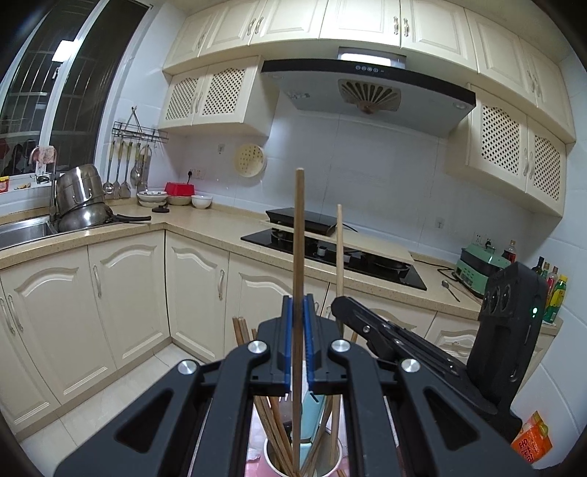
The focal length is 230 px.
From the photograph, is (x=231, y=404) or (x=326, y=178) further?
(x=326, y=178)

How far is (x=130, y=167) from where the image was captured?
1.14 meters

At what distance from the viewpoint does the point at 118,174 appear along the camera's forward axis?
1.07 metres

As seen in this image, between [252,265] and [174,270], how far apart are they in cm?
47.0

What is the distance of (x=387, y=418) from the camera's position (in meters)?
0.04

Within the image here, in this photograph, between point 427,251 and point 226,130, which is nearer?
point 427,251

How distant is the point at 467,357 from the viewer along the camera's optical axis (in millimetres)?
632

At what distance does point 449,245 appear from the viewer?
43.24 inches

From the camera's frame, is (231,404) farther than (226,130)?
No

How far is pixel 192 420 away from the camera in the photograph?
0.05m

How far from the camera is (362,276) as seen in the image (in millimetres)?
763

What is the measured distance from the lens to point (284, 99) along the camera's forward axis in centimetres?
123.4

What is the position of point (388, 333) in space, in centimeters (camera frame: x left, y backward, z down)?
(-5.8, -12.6, 5.5)

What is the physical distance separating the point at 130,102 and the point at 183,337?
4.996ft

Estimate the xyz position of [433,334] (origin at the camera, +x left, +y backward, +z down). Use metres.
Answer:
(-0.506, -0.669, 0.325)

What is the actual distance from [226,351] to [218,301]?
288mm

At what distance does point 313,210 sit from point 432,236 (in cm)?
72.2
